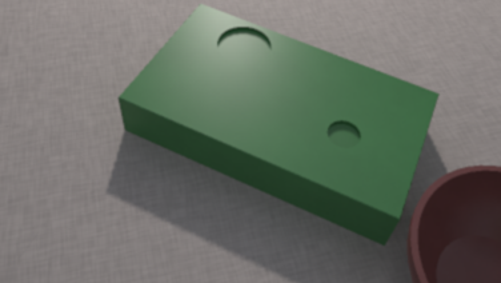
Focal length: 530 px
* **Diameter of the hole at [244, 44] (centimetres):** 4.1
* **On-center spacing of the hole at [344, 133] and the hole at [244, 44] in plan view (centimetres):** 10.5
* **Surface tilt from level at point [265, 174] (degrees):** 90
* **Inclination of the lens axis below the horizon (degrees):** 55
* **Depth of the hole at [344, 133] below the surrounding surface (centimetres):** 0.4
